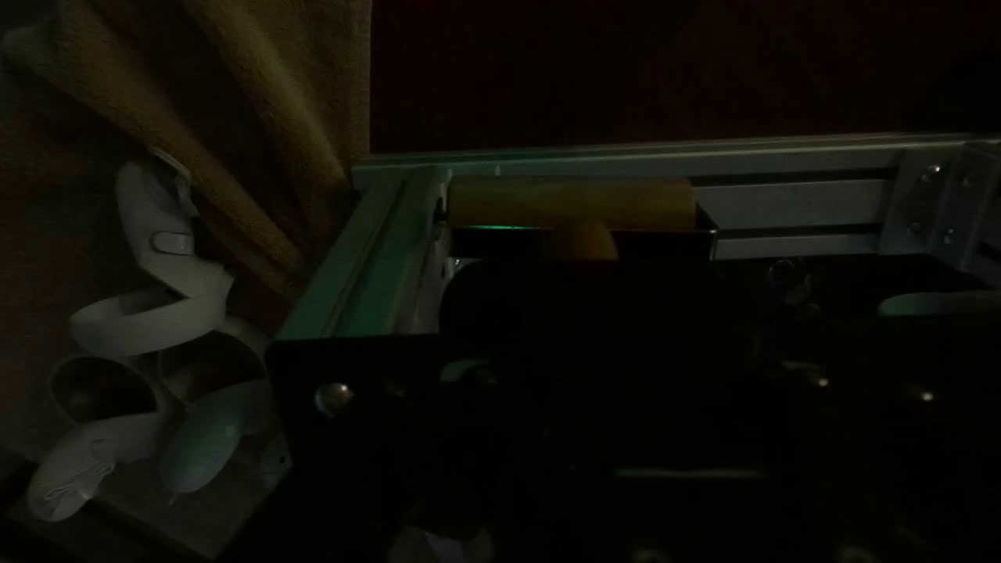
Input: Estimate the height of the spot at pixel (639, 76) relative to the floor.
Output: Around 0.000 m
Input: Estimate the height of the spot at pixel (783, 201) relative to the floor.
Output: Around 0.040 m
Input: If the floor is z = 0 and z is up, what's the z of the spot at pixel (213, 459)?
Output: Around 0.098 m
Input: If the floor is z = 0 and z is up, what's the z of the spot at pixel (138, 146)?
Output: Around 0.020 m
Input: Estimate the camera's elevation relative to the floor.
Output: Around 0.418 m
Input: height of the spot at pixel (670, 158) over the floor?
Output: Around 0.039 m
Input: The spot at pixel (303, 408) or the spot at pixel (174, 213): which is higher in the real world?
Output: The spot at pixel (303, 408)
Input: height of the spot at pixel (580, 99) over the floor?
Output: Around 0.000 m
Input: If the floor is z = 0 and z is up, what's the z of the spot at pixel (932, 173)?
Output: Around 0.045 m
